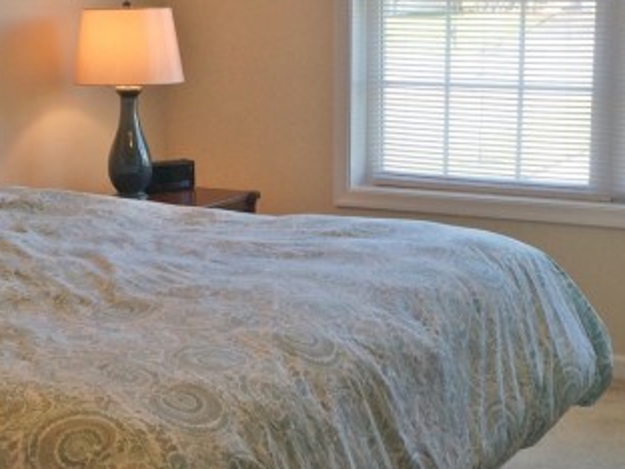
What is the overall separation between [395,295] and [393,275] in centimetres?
13

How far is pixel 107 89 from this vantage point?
512cm

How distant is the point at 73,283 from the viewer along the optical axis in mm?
3020

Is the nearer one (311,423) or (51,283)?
(311,423)

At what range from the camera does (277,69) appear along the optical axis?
17.1ft

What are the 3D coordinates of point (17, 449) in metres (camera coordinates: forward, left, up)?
(2.05, 0.46, -0.33)

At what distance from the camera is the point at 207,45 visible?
534 cm

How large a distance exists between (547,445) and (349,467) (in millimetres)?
1753

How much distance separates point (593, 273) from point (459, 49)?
0.94m

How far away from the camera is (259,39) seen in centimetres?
522

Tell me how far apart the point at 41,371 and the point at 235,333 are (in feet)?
1.37

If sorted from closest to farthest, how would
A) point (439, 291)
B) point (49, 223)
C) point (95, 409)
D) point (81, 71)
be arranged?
point (95, 409), point (439, 291), point (49, 223), point (81, 71)

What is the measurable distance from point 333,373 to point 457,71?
2656 mm

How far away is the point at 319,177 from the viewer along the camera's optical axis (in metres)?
5.23

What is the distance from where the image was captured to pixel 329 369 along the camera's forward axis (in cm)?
249

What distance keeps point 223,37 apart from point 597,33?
1.47 m

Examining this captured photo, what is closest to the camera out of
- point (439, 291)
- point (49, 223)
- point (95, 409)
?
point (95, 409)

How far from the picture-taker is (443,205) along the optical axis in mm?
5001

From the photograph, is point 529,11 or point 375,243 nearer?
point 375,243

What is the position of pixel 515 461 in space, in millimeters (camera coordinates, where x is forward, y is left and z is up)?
(3906, -588, -659)

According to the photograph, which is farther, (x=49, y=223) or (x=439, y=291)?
(x=49, y=223)

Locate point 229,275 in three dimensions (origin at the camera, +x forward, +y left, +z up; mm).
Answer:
(3082, 191, -94)

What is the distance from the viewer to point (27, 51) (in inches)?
185
